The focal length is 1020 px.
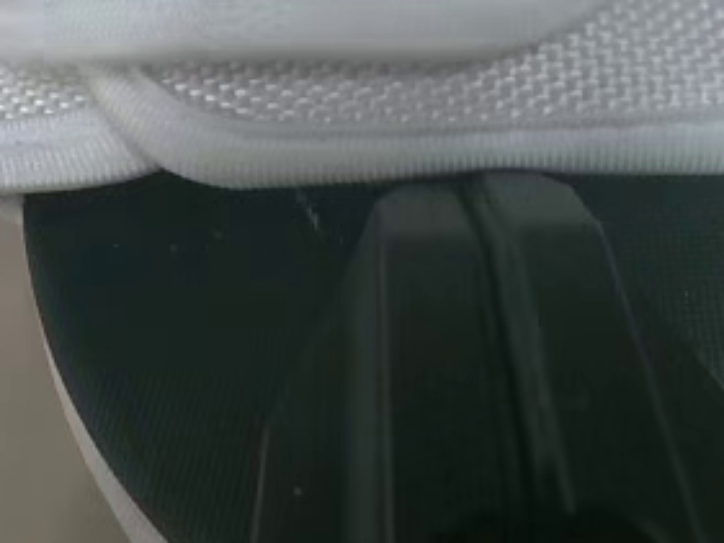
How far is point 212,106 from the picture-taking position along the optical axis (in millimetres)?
98

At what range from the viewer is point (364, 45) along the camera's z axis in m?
0.09

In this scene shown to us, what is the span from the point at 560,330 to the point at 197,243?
0.157 ft

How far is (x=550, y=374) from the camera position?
0.06m

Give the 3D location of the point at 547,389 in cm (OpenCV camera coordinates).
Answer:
(1.1, 0.7, 6.1)

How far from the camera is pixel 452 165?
0.316 feet

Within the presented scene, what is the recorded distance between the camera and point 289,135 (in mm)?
97

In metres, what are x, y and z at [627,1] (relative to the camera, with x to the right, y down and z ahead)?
(0.025, -0.026, 0.095)

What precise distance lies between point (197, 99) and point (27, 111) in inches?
0.77

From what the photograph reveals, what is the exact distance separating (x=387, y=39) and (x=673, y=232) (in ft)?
0.11

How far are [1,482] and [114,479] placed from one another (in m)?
0.03

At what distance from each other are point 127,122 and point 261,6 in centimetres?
1.9

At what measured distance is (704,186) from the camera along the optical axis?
9.7 centimetres

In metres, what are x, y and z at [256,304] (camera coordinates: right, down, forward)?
(-0.010, 0.003, 0.099)

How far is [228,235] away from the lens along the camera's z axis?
0.10m

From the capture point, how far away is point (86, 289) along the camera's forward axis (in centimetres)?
10.4

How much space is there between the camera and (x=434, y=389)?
2.48 inches

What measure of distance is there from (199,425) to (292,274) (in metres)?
0.02
